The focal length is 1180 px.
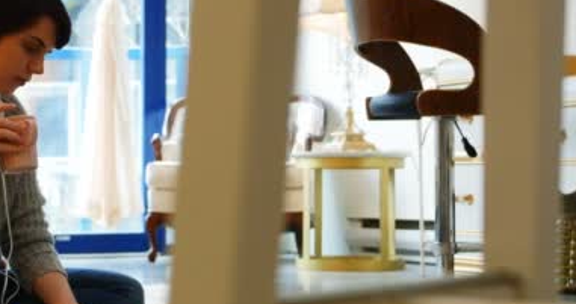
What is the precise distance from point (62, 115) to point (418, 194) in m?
1.81

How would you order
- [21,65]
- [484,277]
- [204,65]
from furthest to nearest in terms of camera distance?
1. [21,65]
2. [484,277]
3. [204,65]

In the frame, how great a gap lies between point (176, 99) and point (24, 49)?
4.08m

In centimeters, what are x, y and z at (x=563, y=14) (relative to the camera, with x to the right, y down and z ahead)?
(14, -7, 62)

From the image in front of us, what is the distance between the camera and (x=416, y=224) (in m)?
5.38

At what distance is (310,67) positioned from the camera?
20.2ft

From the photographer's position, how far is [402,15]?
3.30 meters

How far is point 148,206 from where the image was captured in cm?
554

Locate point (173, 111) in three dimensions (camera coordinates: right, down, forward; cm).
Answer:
(-56, -20, 577)

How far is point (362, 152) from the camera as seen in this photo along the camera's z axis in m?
4.71

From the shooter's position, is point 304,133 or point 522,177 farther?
point 304,133

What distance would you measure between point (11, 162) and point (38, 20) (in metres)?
0.25

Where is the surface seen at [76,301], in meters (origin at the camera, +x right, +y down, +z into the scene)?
(-0.39, 0.27, 2.16)

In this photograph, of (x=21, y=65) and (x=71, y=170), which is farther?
(x=71, y=170)

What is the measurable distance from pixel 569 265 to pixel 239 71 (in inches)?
139

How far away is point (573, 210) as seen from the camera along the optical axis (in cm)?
390

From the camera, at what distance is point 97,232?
19.2 feet

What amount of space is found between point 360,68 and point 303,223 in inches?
34.6

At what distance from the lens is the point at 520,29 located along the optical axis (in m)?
0.61

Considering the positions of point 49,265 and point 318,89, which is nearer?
point 49,265

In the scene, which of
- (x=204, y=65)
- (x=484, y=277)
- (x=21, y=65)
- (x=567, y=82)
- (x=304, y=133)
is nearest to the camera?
(x=204, y=65)

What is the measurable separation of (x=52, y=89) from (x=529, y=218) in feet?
17.7

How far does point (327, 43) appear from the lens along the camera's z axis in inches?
237
